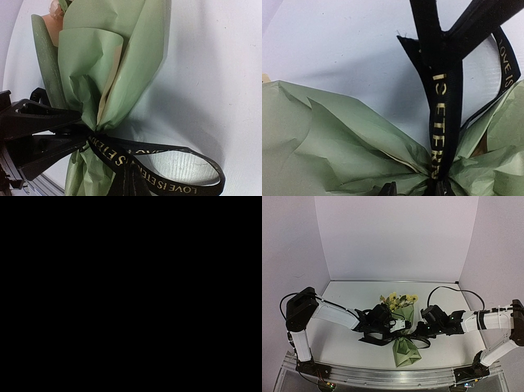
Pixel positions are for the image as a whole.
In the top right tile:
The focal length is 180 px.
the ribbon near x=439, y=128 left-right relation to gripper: right
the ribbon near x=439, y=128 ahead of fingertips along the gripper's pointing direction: 0.014 metres
